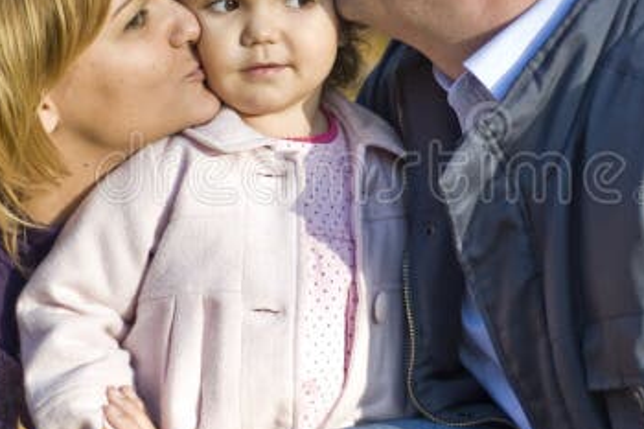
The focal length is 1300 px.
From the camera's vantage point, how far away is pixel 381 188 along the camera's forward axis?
239cm

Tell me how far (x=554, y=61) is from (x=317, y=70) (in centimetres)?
52

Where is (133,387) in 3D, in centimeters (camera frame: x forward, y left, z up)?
(219, 31, -29)

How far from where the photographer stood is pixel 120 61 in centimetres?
224

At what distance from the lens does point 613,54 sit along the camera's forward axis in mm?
1916

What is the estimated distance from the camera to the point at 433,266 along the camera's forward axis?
226 cm

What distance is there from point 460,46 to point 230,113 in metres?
0.43

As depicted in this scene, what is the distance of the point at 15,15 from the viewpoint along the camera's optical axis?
7.08ft

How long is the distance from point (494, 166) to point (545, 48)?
0.20 meters

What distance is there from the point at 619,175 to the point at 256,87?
2.49 feet

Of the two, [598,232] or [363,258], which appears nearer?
[598,232]

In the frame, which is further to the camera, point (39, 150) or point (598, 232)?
point (39, 150)

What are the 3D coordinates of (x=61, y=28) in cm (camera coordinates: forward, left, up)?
(219, 44, 31)

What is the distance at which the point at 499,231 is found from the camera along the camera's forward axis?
1973mm

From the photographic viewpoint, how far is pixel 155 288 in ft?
7.20

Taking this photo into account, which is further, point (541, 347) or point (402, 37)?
point (402, 37)

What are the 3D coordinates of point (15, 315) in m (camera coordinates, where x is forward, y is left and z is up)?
(2.22, 0.51, -0.17)

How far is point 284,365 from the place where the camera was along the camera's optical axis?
2.17 meters

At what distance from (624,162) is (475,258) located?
1.04 feet

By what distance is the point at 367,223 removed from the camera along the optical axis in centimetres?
233

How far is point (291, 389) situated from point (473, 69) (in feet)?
2.00
